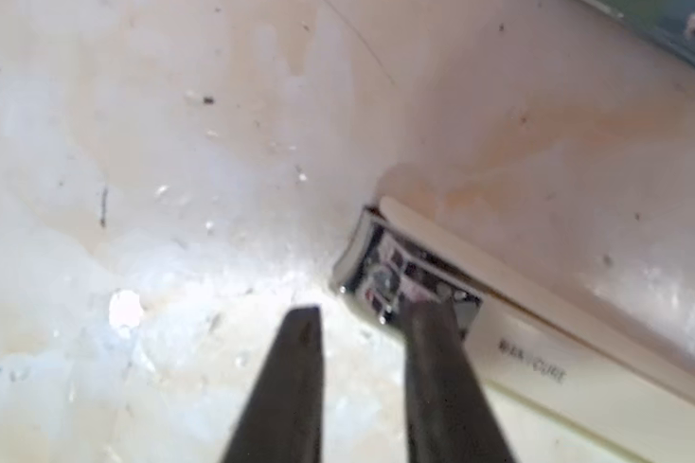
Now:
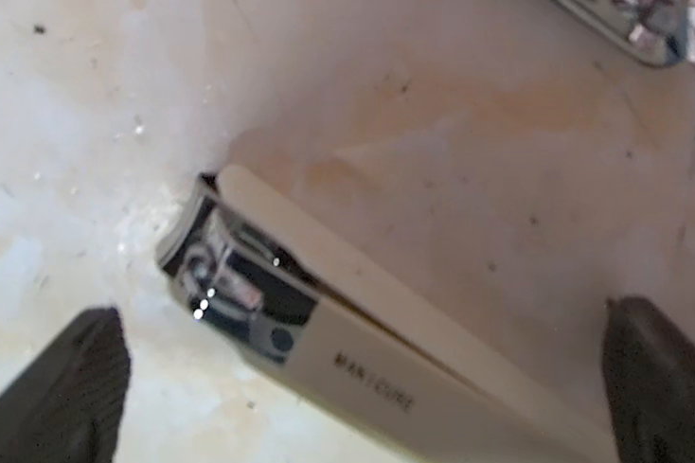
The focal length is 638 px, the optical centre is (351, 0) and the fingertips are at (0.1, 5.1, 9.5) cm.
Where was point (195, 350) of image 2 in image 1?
[356, 362]
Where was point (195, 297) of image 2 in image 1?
[381, 305]
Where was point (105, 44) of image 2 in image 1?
[267, 108]
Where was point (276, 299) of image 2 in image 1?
[440, 304]
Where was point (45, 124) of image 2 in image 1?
[215, 181]
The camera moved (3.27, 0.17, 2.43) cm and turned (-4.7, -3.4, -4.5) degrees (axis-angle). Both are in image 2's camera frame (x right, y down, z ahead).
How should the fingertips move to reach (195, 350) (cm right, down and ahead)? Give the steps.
In image 1: (356, 362)
Lens distortion: small
Without the rotation = (356, 362) rotated by (4.7, 3.4, 4.5) degrees = (368, 297)
Parallax in x = 368 - 195 = 173 px
Pixels from centre = 368 - 351 = 17 px
Depth = (focal length · move right - pixels from centre · move ahead) / parallax = (638 · 3.27 - 17 · 2.43) / 173 = (2086.26 - 41.31) / 173 = 2044.95 / 173 = 11.8 cm
Right of the camera ≈ -2.9 cm
Down from the camera ≈ 6.0 cm
From the fingertips = (right, down, depth) - fingertips = (-2.9, 6.0, 11.8) - (0.1, 5.1, 9.5) = (-3.0, 0.9, 2.3) cm
Would closing now pinch that exact spot? no
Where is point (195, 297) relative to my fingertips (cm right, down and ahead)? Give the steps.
In image 1: (381, 305)
Lens distortion: small
Without the rotation = (381, 305) rotated by (4.7, 3.4, 4.5) degrees = (396, 247)
Parallax in x = 396 - 195 = 201 px
Pixels from centre = 396 - 351 = 45 px
Depth = (focal length · move right - pixels from centre · move ahead) / parallax = (638 · 3.27 - 45 · 2.43) / 201 = (2086.26 - 109.35) / 201 = 1976.91 / 201 = 9.8 cm
Right of the camera ≈ -2.4 cm
Down from the camera ≈ 4.3 cm
From the fingertips = (right, down, depth) - fingertips = (-2.4, 4.3, 9.8) - (0.1, 5.1, 9.5) = (-2.5, -0.8, 0.3) cm
Would closing now pinch that exact spot? maybe
